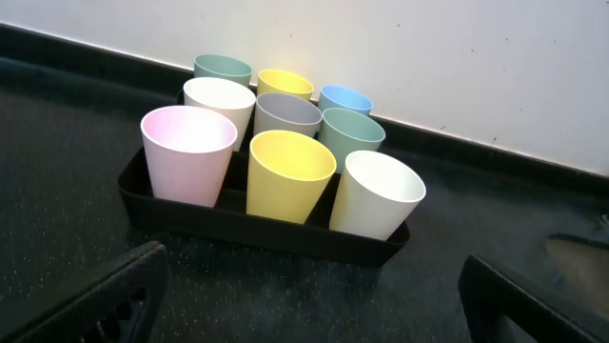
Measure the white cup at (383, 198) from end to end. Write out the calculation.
True size: about 7.2 cm
Opposite edges: (339, 187), (415, 206)
Size in the image = sqrt((415 - 339)^2 + (206 - 187)^2) = 78 px
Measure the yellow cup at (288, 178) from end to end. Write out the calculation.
True size: about 9.0 cm
Opposite edges: (281, 219), (297, 133)
Size in the image = sqrt((297 - 281)^2 + (219 - 133)^2) = 87 px
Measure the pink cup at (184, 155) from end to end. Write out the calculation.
True size: about 9.1 cm
Opposite edges: (177, 200), (192, 107)
Size in the image = sqrt((192 - 177)^2 + (200 - 107)^2) = 94 px
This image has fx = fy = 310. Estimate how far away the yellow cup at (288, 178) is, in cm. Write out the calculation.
Distance = focal length * true size / size in the image = 310 * 9.0 / 87 = 32.1 cm
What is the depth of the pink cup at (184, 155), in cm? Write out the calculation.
Distance = focal length * true size / size in the image = 310 * 9.1 / 94 = 30.0 cm
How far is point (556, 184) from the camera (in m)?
0.678
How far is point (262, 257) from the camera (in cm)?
30.5
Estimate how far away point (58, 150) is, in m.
0.352
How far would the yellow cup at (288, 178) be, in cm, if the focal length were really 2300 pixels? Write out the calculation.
Distance = focal length * true size / size in the image = 2300 * 9.0 / 87 = 237.9 cm
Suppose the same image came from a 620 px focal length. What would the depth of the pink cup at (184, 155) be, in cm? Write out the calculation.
Distance = focal length * true size / size in the image = 620 * 9.1 / 94 = 60.0 cm
